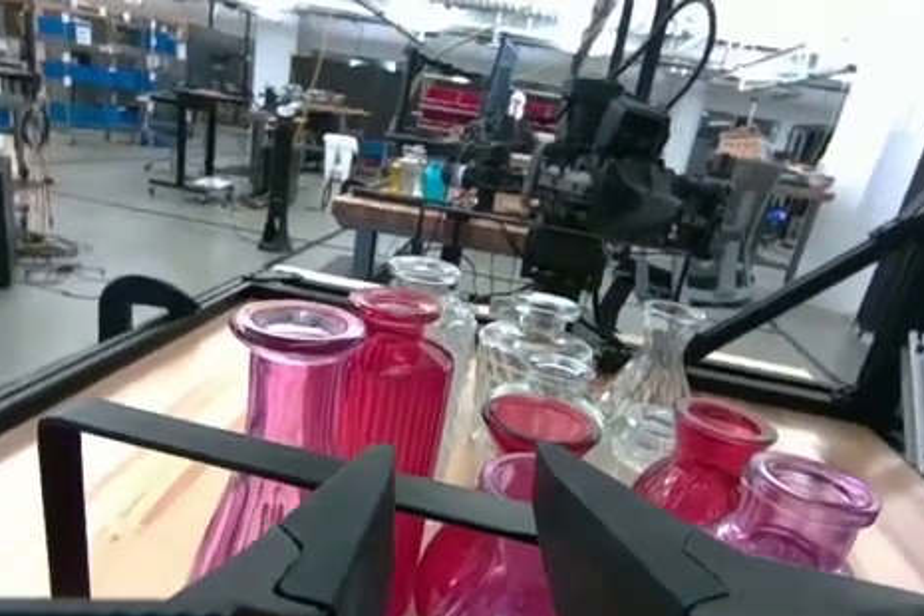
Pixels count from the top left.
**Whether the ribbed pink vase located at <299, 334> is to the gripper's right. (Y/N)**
N.

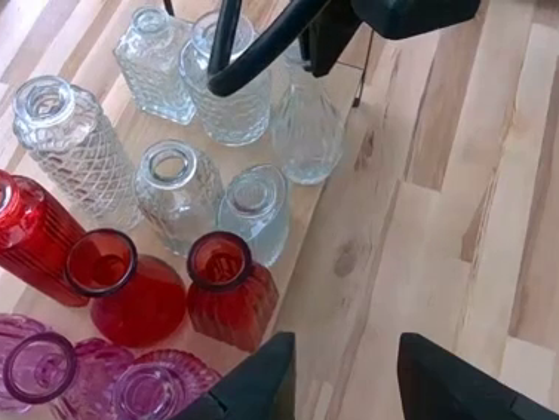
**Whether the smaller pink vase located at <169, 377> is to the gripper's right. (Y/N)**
N.

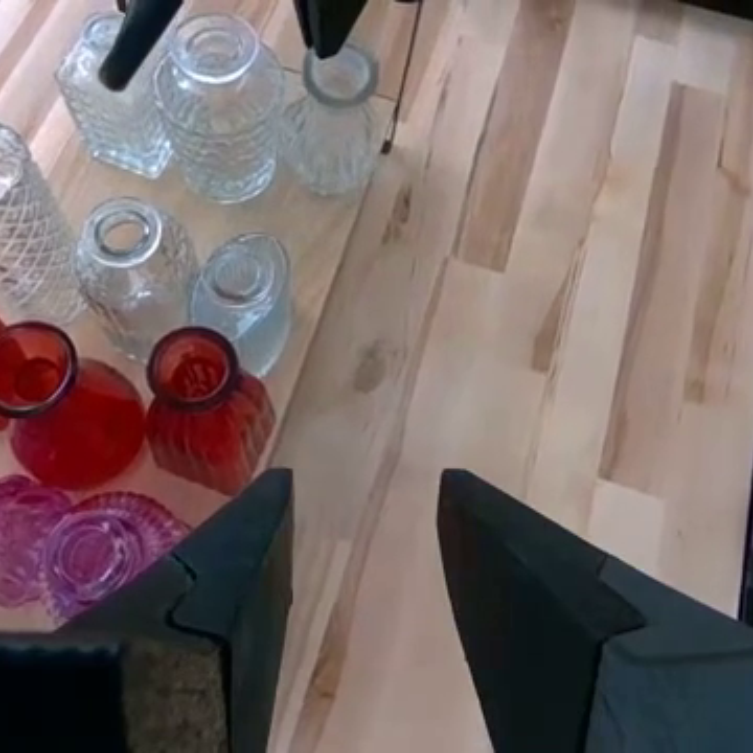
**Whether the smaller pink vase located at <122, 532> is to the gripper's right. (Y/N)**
N.

